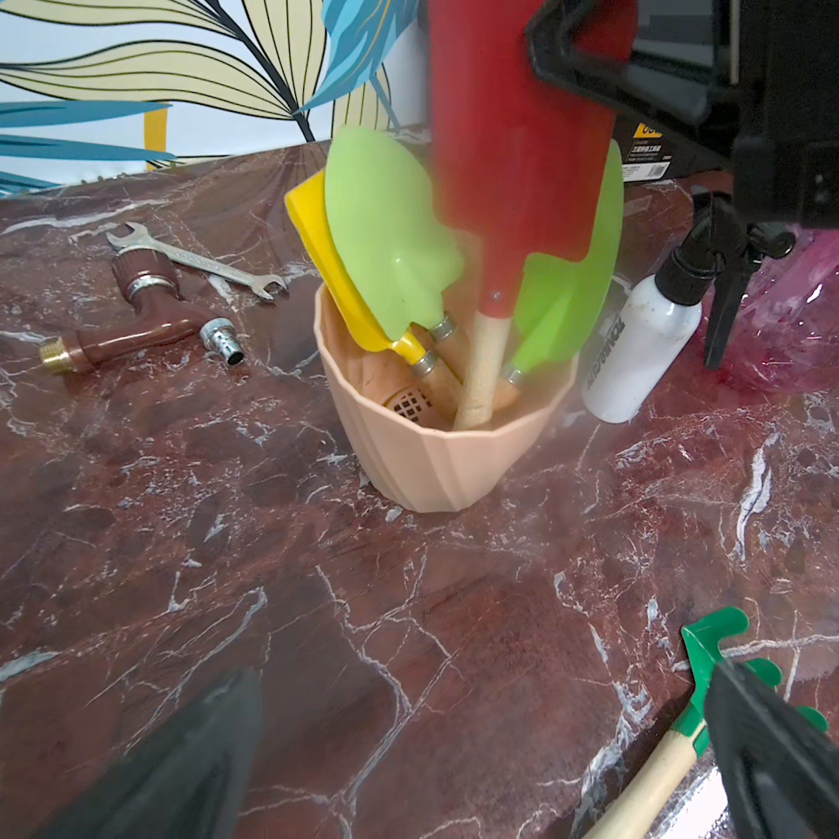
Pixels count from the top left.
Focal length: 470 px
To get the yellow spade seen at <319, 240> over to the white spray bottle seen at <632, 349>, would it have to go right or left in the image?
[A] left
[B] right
B
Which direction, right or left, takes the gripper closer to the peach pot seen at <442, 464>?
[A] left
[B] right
A
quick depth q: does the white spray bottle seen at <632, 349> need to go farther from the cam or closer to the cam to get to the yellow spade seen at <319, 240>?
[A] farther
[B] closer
B
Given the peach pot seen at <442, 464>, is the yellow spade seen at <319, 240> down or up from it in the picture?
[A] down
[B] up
B
